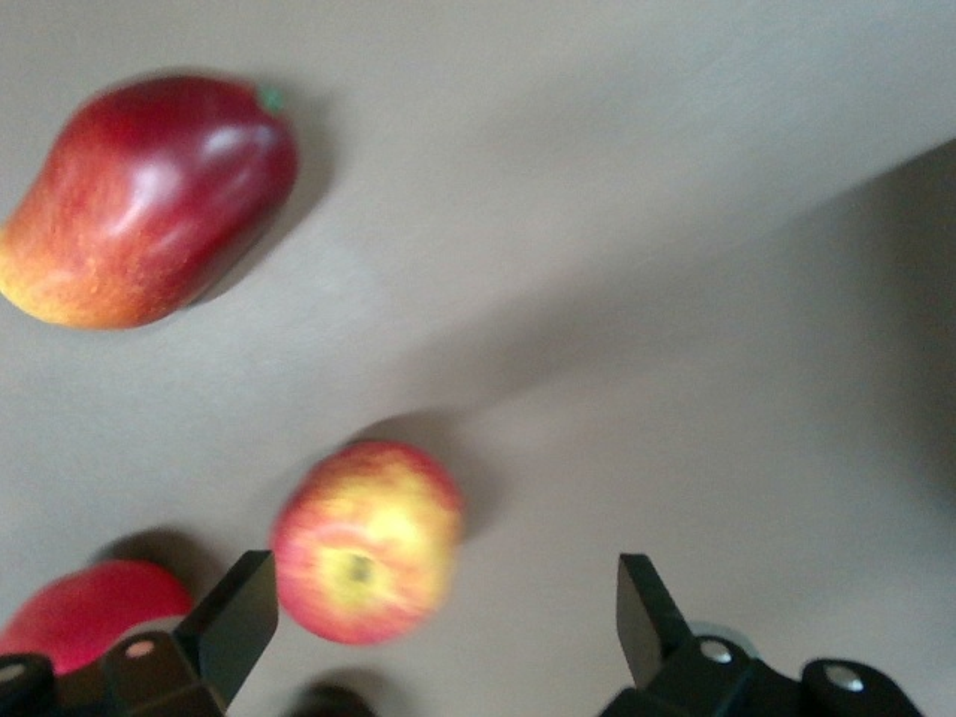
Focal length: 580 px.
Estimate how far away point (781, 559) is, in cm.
27.5
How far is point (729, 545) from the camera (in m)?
0.273
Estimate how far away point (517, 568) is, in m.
0.276
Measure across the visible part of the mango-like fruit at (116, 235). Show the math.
True size: about 11.0 cm
Endpoints: (47, 321), (241, 82)
Size in pixels = sqrt((241 - 47)^2 + (321 - 82)^2) = 308 px
